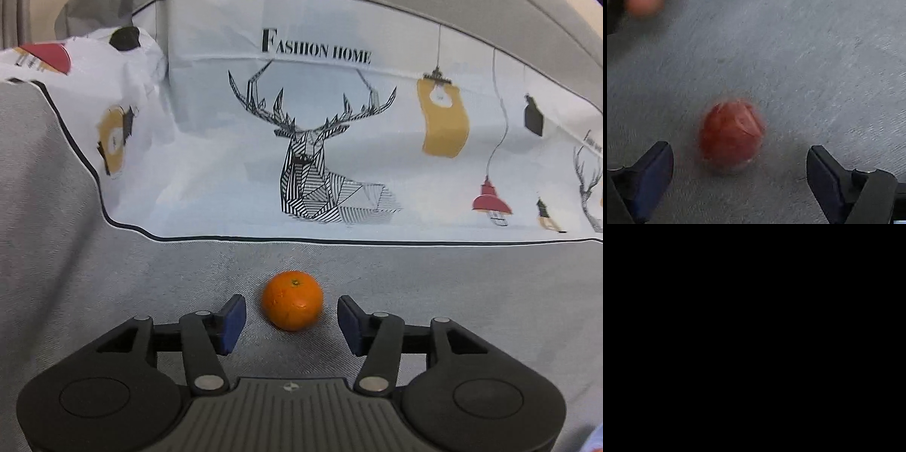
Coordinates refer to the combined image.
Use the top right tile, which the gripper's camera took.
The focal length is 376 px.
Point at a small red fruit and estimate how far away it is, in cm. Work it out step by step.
Position in the image: (731, 135)
Edge pixels: (698, 144), (763, 125)
Size in the image = sqrt((763 - 698)^2 + (144 - 125)^2) = 68 px
Physical size ≈ 3.0 cm
Depth = focal length * physical size / size in the image = 376 * 3.0 / 68 = 16.6 cm
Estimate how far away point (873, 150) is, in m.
0.178
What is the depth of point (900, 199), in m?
0.083
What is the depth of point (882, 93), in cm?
19.8
